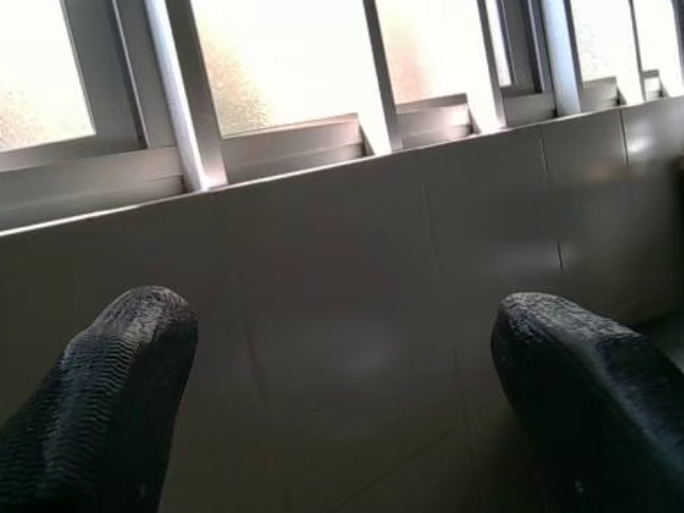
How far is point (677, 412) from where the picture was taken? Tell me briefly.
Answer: Looks like 0.065 meters.
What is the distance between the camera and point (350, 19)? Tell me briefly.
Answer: About 0.525 meters.
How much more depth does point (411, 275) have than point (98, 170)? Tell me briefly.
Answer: 0.078 meters farther.
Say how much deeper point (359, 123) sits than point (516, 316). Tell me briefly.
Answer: About 0.446 meters.
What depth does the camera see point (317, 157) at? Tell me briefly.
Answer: Around 0.505 meters.
